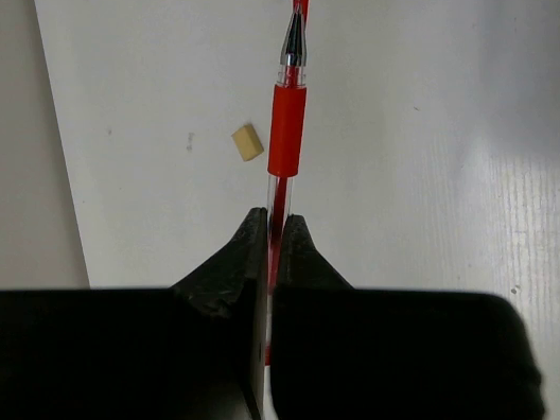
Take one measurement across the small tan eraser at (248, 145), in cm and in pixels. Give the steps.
Physical size: about 3.3 cm
Endpoints: (240, 128), (254, 157)
Size in pixels = sqrt((254 - 240)^2 + (157 - 128)^2) = 32 px
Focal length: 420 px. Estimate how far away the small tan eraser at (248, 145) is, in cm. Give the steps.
Depth = focal length * physical size / size in pixels = 420 * 3.3 / 32 = 43.3 cm
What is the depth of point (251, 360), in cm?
8.1
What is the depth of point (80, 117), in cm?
62.7
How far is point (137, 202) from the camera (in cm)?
58.1
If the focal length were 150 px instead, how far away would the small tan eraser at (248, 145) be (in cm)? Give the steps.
Depth = focal length * physical size / size in pixels = 150 * 3.3 / 32 = 15.5 cm
